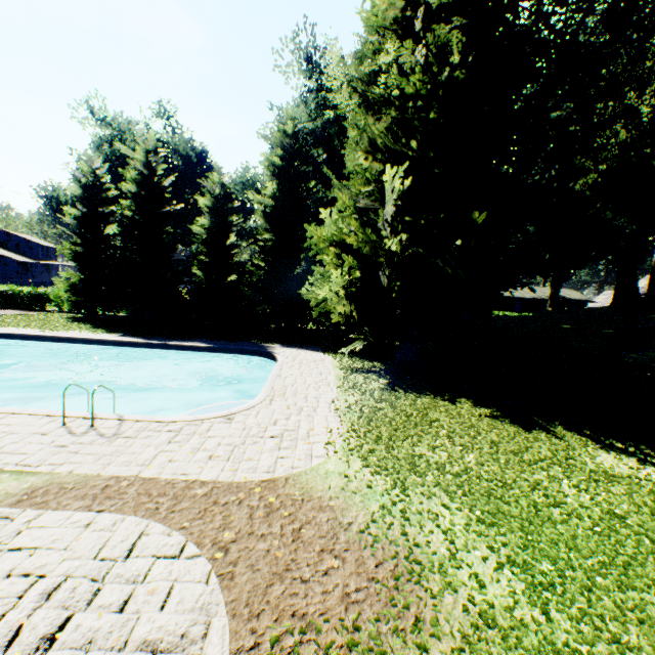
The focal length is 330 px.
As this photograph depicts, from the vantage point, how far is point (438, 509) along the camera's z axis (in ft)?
19.2

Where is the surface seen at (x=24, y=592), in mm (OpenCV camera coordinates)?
(-3545, 3091, 3826)

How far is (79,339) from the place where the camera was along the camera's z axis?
59.5 feet

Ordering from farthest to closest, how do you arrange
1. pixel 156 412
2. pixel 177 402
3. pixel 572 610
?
pixel 177 402 > pixel 156 412 > pixel 572 610

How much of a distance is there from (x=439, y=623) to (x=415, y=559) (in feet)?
2.83

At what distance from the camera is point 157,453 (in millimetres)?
6977

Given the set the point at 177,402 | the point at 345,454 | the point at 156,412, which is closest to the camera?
the point at 345,454

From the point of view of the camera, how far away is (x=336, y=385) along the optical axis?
12828 mm

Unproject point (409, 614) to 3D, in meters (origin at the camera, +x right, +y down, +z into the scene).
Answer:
(0.98, 3.42, 3.90)

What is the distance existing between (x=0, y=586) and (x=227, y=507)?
8.97 feet

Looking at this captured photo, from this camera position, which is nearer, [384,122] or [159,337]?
[384,122]

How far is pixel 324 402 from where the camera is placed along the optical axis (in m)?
10.8

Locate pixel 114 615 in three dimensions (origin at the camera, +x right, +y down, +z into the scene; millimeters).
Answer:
(-2371, 3201, 3639)

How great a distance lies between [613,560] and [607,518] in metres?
1.20

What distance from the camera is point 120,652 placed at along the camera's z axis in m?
3.29

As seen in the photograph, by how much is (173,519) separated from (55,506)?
1942mm

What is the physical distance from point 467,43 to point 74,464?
18290 mm

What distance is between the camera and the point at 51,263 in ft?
205

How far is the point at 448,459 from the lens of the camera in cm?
766

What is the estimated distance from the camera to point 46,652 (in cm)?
324

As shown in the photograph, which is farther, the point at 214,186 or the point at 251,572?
the point at 214,186

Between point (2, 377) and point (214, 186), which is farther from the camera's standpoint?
point (214, 186)

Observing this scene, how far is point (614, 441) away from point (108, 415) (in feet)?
45.5
